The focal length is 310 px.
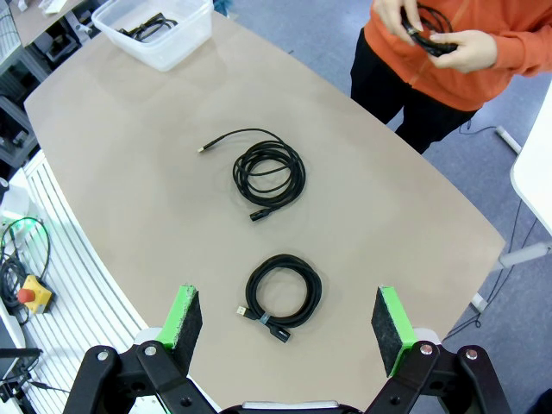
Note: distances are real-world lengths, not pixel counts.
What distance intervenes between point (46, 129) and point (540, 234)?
2298mm

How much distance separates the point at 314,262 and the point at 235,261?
136 millimetres

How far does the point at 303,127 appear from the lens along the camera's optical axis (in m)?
0.606

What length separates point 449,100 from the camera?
67.0 centimetres

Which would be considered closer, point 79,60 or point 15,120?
point 79,60

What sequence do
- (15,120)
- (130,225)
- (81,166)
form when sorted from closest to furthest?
(130,225) < (81,166) < (15,120)

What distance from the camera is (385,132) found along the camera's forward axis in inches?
23.45

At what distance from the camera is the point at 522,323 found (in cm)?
123.5

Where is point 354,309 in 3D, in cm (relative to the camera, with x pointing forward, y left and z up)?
(50.1, -12.8, -15.9)

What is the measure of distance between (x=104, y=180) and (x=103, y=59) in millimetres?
402

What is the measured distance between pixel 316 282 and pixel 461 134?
5.202ft

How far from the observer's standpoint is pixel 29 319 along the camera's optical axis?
2.143 feet

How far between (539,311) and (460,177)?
91.4cm

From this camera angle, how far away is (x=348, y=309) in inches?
19.75

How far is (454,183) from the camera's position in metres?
1.492

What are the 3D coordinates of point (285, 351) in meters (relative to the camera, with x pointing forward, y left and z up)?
(0.486, -0.013, -0.227)

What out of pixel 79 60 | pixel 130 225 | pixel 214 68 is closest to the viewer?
pixel 130 225

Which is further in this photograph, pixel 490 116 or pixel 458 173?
pixel 490 116

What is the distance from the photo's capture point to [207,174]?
585 millimetres

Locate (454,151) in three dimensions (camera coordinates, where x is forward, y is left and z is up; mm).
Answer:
(1544, -993, 355)

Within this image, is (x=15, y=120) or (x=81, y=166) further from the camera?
(x=15, y=120)

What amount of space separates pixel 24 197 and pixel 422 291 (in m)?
1.067

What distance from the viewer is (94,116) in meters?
0.647
